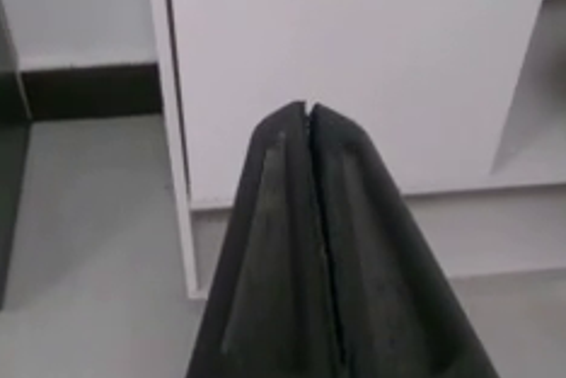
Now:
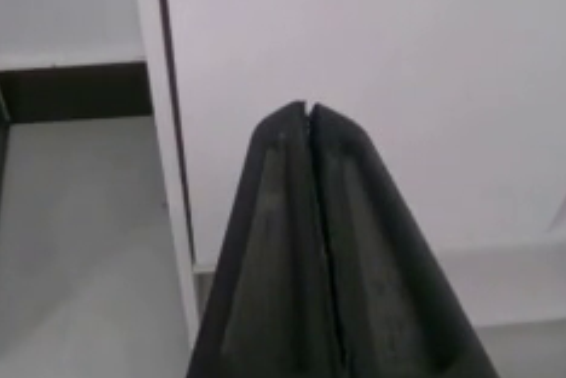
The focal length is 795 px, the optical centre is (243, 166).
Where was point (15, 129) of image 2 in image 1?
[36, 126]
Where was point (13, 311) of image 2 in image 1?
[33, 273]
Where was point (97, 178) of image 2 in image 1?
[109, 164]
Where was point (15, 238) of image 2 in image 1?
[36, 214]
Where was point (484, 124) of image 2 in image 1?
[424, 61]
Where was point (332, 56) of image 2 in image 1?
out of view
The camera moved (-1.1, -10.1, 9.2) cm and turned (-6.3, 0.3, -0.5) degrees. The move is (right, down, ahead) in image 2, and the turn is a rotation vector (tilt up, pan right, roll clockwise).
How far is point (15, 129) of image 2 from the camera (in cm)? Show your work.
Same point in image 1: (36, 126)
Lens distortion: small
Without the rotation = (36, 126) rotated by (6.3, -0.3, 0.5) degrees = (30, 36)
Parallax in y = 36 - 129 = -93 px
Pixels from centre = 36 - 166 = -130 px
Depth = (focal length * move down - pixels from centre * move ahead) / parallax = (795 * (-10.1) - (-130) * 9.2) / (-93) = (-8029.5 - (-1196)) / (-93) = -6833.5 / (-93) = 73.5 cm
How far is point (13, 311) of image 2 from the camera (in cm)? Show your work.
Same point in image 1: (33, 273)
Lens distortion: small
Without the rotation = (33, 273) rotated by (6.3, -0.3, 0.5) degrees = (30, 183)
Parallax in y = 183 - 311 = -128 px
Pixels from centre = 183 - 166 = 17 px
Depth = (focal length * move down - pixels from centre * move ahead) / parallax = (795 * (-10.1) - 17 * 9.2) / (-128) = (-8029.5 - 156.4) / (-128) = -8185.9 / (-128) = 64.0 cm
